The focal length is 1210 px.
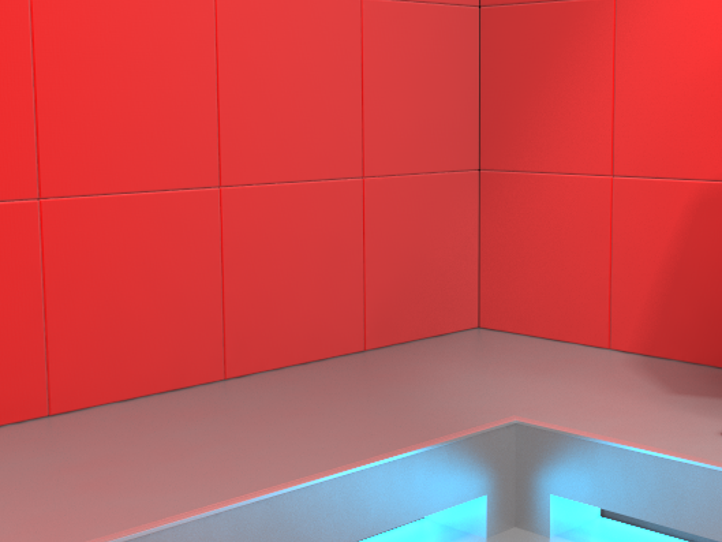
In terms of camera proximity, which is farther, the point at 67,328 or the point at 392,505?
the point at 67,328

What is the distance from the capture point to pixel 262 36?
10.3 ft

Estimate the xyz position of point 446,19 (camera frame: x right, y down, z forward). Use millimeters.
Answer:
(257, -749, 3600)

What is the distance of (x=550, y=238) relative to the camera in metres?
3.59

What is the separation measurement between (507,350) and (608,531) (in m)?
0.86

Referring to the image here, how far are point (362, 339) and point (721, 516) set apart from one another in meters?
1.36

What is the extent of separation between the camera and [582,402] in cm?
287

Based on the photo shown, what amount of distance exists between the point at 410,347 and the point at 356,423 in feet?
2.80

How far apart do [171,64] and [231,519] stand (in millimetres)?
1239

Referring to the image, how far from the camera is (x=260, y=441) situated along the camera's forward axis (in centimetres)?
258

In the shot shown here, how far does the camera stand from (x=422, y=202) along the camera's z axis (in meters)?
3.60

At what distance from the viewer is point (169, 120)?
2.96 meters

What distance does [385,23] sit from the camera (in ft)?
11.2

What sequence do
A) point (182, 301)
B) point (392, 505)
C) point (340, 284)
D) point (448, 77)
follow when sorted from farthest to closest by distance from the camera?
point (448, 77), point (340, 284), point (182, 301), point (392, 505)

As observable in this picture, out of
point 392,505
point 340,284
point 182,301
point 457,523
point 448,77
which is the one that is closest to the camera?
point 392,505

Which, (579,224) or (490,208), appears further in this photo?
(490,208)

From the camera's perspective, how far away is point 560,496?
8.69 ft

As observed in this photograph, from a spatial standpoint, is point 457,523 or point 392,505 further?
point 457,523

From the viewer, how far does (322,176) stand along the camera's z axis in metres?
3.32

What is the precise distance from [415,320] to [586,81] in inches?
34.0

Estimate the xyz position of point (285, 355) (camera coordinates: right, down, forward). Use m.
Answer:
(-0.20, 0.23, 3.29)

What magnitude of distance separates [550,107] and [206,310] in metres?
1.20

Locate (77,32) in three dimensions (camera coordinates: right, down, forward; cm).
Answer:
(-64, -54, 277)
